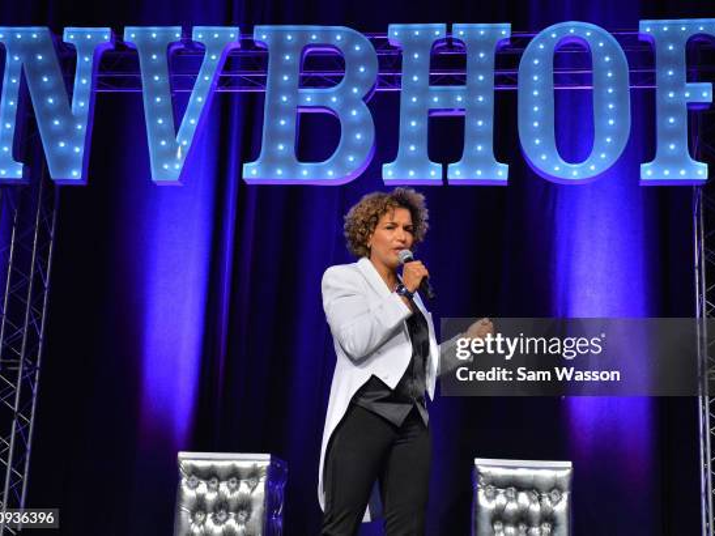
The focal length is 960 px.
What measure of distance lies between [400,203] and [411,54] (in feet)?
7.92

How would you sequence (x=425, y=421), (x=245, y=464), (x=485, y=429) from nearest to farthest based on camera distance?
1. (x=425, y=421)
2. (x=245, y=464)
3. (x=485, y=429)

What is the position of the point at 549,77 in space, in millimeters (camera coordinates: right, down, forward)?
(1009, -999, 5016)

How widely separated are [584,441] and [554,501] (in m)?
0.87

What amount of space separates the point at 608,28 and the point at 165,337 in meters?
3.04

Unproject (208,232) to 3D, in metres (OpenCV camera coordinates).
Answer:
(-0.83, -0.20, 5.35)

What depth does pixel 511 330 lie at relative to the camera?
201 inches

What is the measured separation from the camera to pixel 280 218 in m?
5.31

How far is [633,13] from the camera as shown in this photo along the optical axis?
5.44 meters

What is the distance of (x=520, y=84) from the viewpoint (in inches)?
198

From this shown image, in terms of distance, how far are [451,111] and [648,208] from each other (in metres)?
1.21

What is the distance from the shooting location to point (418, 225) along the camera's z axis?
295 cm

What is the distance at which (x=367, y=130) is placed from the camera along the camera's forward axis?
197 inches

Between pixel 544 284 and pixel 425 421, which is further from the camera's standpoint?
pixel 544 284

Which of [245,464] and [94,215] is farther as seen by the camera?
[94,215]

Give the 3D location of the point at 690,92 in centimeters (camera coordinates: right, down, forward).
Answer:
(171, -90, 489)

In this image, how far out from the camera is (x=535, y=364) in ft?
16.6

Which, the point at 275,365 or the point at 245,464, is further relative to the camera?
the point at 275,365

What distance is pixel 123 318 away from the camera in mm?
5363

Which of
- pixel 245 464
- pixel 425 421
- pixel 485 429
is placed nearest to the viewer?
pixel 425 421

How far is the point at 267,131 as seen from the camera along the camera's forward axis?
507 cm

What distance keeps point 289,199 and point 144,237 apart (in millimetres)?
859

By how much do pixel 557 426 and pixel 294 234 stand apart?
1751mm
